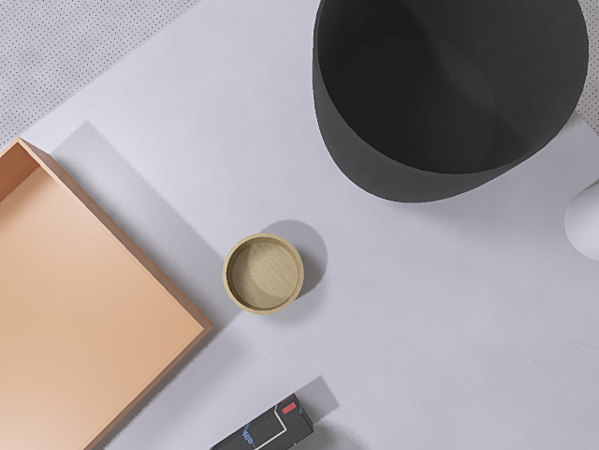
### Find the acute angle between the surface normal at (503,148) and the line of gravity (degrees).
83 degrees

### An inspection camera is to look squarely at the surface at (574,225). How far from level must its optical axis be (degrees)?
3 degrees

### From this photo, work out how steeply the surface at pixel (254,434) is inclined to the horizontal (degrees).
1 degree

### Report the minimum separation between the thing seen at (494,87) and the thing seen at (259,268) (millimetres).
65 mm

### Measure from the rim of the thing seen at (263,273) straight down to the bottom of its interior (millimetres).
22 mm

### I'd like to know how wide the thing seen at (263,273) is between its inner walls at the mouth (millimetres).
53 mm

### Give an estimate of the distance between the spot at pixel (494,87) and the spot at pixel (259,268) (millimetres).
231 mm

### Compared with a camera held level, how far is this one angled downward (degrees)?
82 degrees

